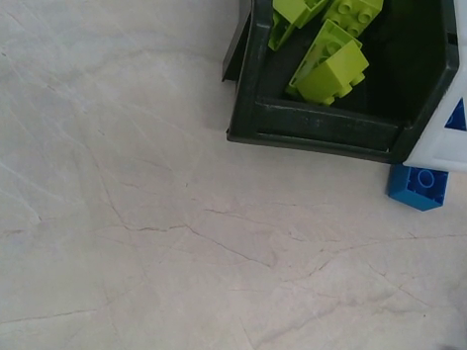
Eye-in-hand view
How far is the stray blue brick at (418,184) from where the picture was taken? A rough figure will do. 26 centimetres
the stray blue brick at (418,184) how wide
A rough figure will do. 3 centimetres
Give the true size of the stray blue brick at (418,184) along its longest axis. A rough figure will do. 4 centimetres
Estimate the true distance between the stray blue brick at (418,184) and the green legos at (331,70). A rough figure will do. 10 centimetres
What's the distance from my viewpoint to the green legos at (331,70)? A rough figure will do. 23 centimetres
